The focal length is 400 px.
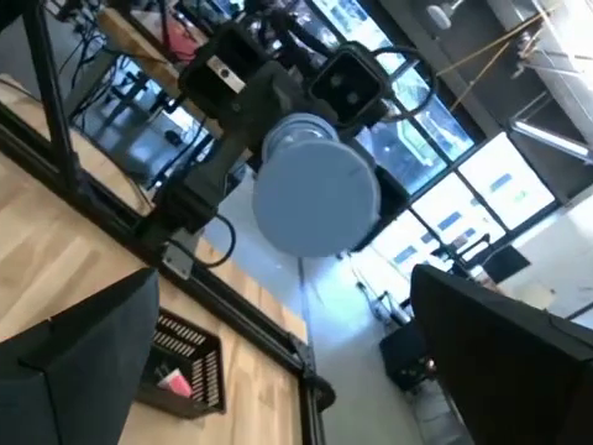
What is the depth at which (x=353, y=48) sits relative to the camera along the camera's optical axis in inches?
11.58

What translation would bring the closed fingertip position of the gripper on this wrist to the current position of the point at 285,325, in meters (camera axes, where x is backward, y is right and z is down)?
(-0.675, -0.021, 0.182)

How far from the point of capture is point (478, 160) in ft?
14.46

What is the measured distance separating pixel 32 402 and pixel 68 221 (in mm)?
558

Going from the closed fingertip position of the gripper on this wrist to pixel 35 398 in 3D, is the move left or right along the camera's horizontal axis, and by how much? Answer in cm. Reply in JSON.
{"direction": "left", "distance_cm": 3.6}

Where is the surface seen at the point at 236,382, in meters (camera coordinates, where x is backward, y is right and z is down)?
(-0.591, -0.089, 0.236)

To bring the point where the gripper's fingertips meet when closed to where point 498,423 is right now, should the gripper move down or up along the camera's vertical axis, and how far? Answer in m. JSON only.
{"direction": "down", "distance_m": 0.021}

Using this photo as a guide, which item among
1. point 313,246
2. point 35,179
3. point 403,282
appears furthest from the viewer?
point 403,282

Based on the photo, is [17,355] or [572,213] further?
[572,213]

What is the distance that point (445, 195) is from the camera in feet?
14.84

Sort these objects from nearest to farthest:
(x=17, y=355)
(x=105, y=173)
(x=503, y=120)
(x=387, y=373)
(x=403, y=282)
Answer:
(x=17, y=355) < (x=105, y=173) < (x=387, y=373) < (x=503, y=120) < (x=403, y=282)

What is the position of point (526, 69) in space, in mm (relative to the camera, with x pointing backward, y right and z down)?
(-4085, 2214, -1476)

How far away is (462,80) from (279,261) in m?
2.62

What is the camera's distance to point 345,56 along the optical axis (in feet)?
0.96

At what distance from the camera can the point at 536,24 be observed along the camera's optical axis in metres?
3.80

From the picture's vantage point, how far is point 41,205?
20.16 inches

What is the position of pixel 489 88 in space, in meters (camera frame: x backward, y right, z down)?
(-4.135, 1.891, -1.322)

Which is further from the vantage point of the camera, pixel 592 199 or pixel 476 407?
pixel 592 199

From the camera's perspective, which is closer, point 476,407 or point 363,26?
point 476,407

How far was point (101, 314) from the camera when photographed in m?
0.07

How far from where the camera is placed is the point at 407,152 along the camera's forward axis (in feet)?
14.56

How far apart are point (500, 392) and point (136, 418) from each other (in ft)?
1.45

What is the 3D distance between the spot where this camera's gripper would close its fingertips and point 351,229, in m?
0.04

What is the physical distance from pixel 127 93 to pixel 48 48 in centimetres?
254.2

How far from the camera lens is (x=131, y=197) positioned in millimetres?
679

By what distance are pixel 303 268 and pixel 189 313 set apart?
274.3cm

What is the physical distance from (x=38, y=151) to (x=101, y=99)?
95.58 inches
